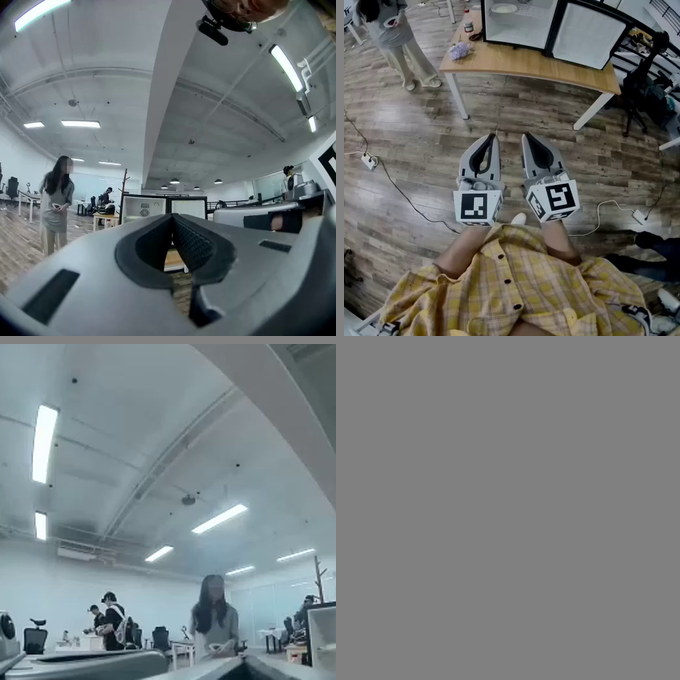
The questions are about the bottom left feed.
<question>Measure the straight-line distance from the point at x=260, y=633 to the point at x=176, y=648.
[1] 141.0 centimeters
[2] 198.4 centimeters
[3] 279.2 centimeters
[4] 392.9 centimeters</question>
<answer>3</answer>
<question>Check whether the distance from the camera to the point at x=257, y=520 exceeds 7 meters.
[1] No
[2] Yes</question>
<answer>1</answer>
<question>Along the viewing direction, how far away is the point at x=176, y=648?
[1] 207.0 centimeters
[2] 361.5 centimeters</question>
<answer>2</answer>
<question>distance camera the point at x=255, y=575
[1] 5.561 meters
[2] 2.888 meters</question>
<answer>1</answer>
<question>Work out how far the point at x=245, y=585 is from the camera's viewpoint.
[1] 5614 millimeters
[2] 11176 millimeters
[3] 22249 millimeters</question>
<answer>1</answer>
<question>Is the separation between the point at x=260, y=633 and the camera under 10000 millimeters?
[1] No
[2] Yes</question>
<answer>2</answer>
